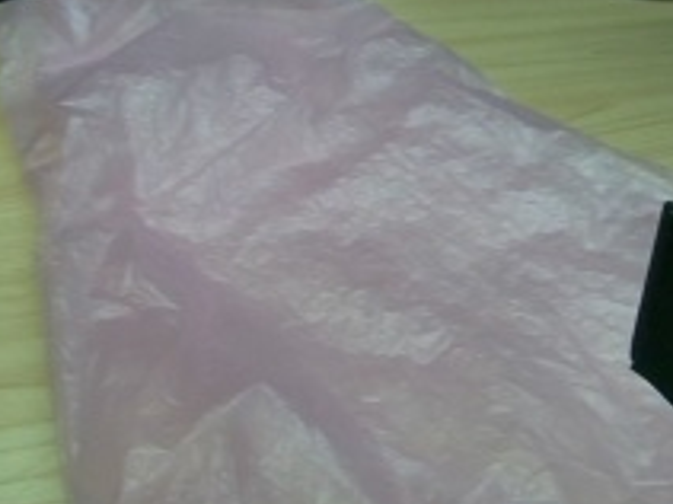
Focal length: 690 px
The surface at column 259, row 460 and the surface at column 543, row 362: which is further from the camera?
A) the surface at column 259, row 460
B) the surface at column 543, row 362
B

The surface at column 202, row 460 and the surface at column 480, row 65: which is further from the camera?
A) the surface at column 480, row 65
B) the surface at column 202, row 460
A

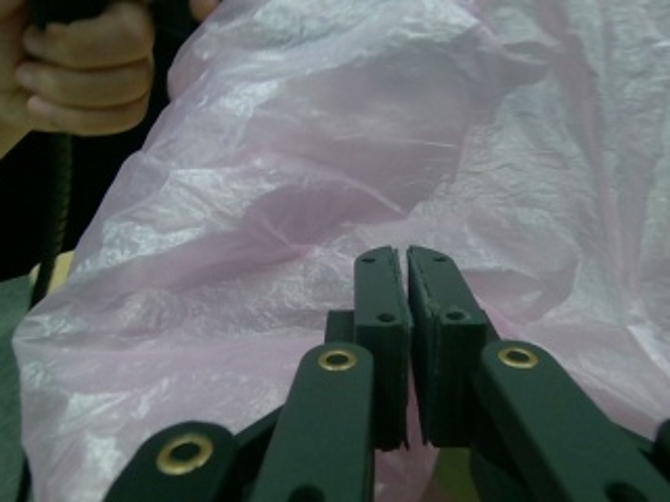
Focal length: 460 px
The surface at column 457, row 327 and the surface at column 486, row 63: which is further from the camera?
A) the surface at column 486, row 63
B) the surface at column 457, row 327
A

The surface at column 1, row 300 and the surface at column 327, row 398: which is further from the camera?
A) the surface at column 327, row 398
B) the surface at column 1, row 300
B

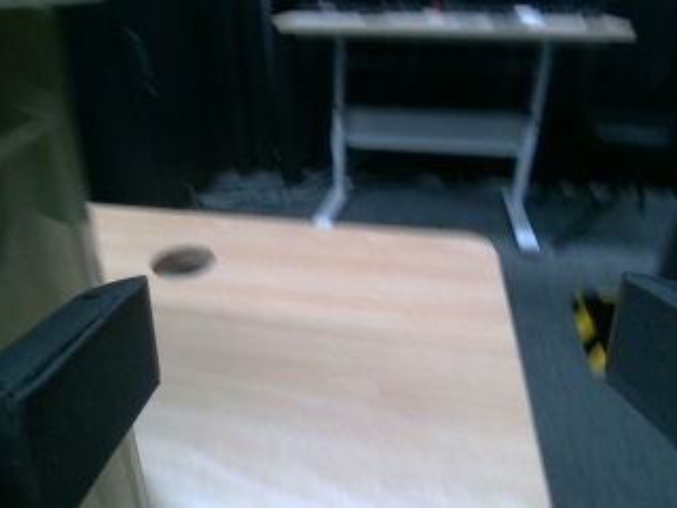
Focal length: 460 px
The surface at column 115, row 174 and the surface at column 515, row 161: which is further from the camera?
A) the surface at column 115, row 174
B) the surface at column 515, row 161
B

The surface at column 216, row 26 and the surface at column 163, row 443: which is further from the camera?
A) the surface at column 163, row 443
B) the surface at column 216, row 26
B

